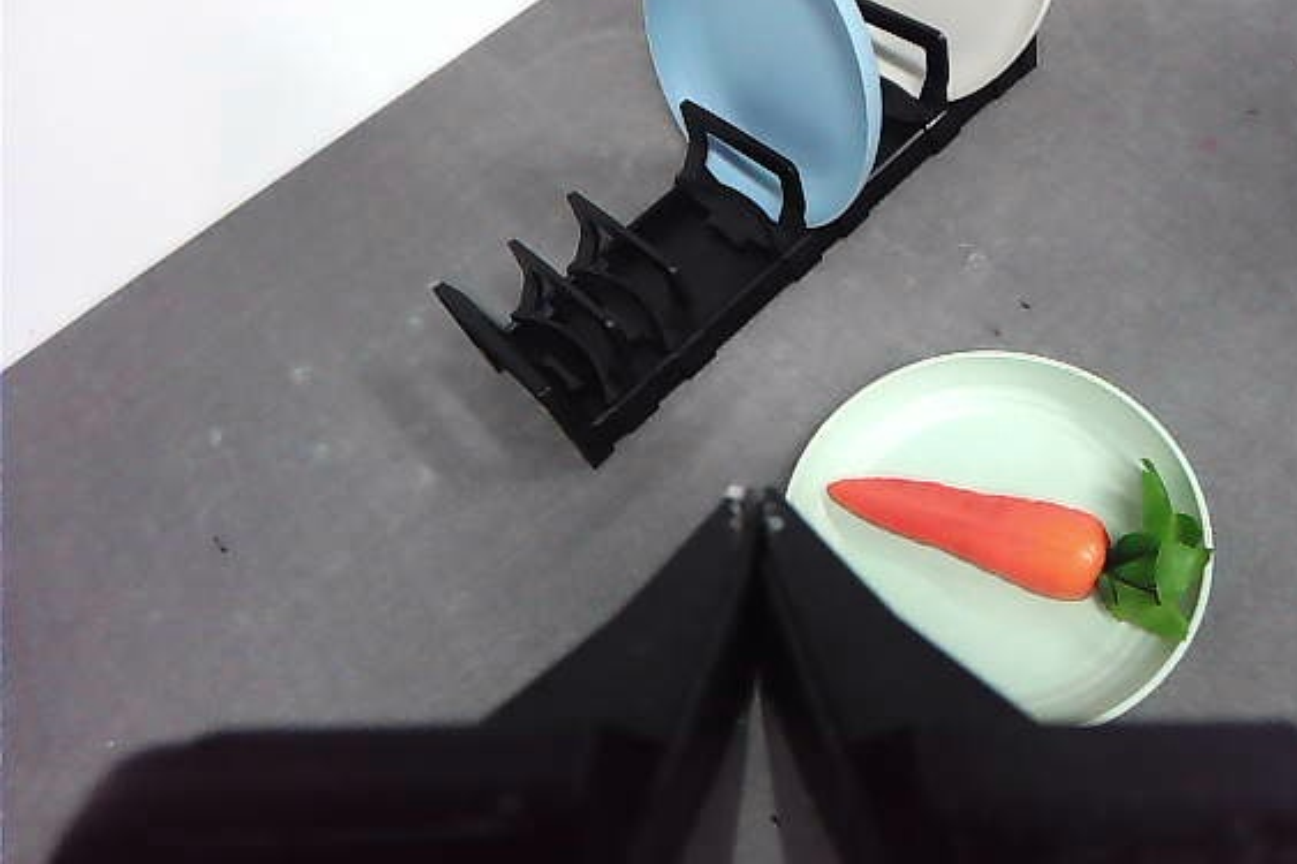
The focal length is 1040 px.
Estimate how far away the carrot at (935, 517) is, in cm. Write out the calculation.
Real size ~ 13.9 cm
Endpoints: (827, 488), (1103, 564)
Apparent size = sqrt((1103 - 827)**2 + (564 - 488)**2) = 286 px
Distance = focal length * real size / apparent size = 1040 * 13.9 / 286 = 50.5 cm
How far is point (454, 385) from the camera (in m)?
0.667
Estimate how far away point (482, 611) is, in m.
0.566
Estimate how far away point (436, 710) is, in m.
0.539
